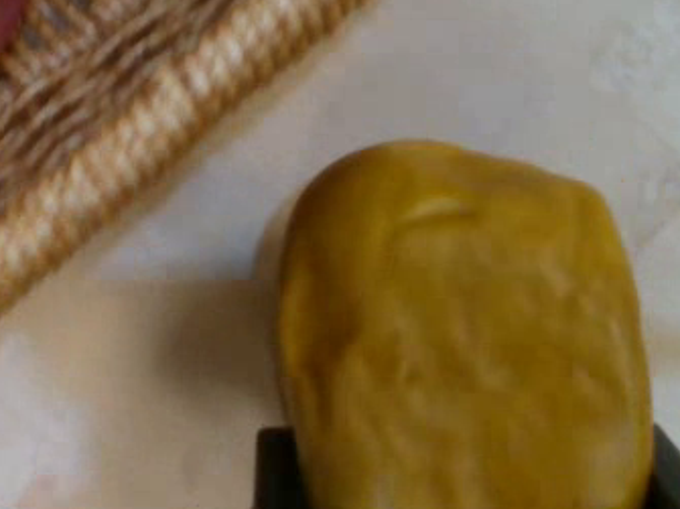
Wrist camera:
Question: So how much further back is point <13, 159> than point <120, 140>, then?
[A] 4.8 cm
[B] 9.9 cm
[C] 6.9 cm
Answer: [C]

Question: Checking: how far is the brown-yellow lumpy potato at <465, 400> from my camera right now?
[A] 22.6 cm
[B] 15.8 cm
[C] 11.0 cm
[D] 7.7 cm
Answer: [B]

Question: Looking at this photo, is point <317, 382> farther from the camera than point <599, 130>?
[A] No
[B] Yes
Answer: [A]

